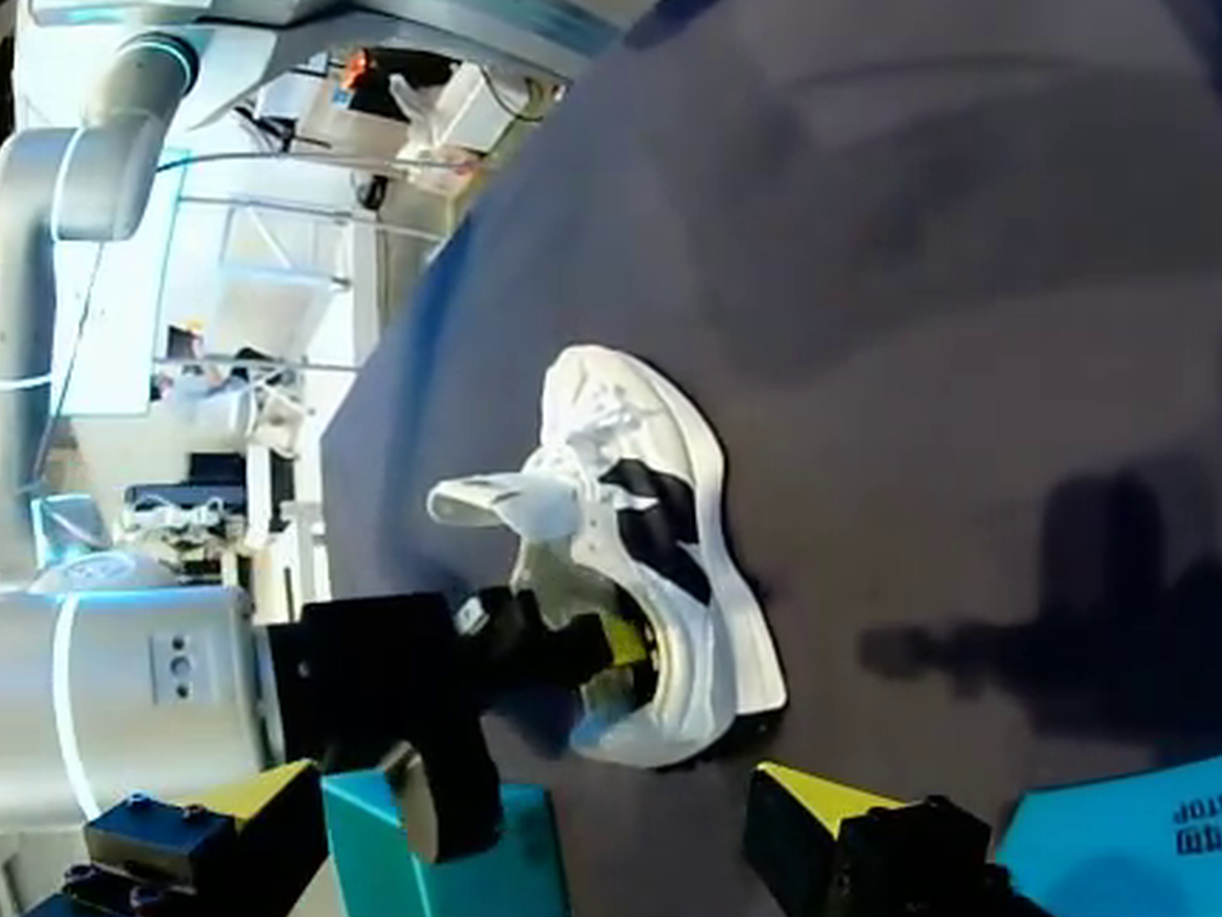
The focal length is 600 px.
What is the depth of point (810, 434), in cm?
31.2
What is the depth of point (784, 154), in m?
0.30
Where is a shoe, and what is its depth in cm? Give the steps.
Position in the image: (615, 508)
Endpoints: (541, 422), (728, 729)
Size in pixels = √((728 − 541)² + (729 − 422)²) = 359 px
Physical size ≈ 21.0 cm
Distance from the camera = focal length × physical size ÷ size in pixels = 600 × 21.0 ÷ 359 = 35.1 cm
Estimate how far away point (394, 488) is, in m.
0.82
